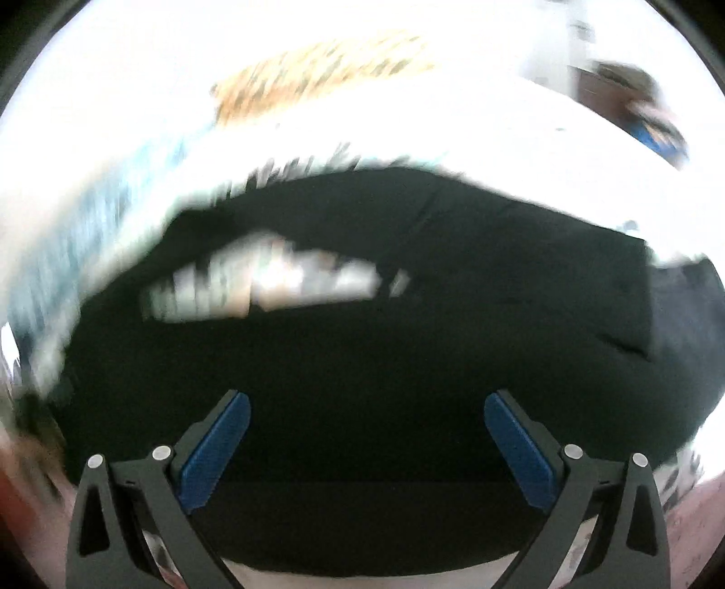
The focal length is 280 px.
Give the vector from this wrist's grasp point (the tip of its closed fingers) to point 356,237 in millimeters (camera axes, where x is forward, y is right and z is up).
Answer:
(113, -10, 102)

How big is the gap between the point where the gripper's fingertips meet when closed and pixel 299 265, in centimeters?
14.1

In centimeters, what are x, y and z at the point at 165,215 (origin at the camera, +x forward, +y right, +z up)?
(45.0, -42.5, 20.1)

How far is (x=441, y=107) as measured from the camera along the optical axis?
0.46 m

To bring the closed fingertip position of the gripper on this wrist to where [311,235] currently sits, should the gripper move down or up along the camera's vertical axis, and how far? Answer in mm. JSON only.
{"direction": "up", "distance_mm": 108}

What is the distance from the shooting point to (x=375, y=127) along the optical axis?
1.405 feet

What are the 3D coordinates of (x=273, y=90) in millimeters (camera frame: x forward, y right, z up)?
(767, -355, 832)

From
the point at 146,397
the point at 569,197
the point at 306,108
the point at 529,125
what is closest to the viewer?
the point at 146,397

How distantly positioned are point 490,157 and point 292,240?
10.52 inches

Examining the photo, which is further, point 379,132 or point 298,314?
point 379,132

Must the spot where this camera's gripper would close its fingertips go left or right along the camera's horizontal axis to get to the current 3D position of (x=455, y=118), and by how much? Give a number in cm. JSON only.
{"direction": "right", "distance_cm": 16.0}

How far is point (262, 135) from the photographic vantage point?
1.971 feet

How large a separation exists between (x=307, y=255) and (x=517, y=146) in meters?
0.34

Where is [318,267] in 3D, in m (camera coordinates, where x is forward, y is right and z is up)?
(0.227, -0.040, 0.036)

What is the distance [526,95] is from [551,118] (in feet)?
0.78

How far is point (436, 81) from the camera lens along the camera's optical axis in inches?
26.65

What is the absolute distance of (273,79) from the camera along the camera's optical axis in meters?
0.71

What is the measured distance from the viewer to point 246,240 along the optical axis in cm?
27.5

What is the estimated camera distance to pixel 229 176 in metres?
0.46

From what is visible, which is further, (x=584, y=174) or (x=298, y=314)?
(x=584, y=174)

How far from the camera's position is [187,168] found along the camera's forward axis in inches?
25.33

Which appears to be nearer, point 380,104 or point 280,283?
point 280,283

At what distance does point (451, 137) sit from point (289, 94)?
32.80 inches

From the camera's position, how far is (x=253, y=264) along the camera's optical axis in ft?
0.81

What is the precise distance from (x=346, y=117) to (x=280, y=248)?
46.1cm

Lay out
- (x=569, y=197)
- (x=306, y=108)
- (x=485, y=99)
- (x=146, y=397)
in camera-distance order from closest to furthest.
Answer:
(x=146, y=397) < (x=569, y=197) < (x=485, y=99) < (x=306, y=108)

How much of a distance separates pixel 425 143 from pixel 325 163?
153mm
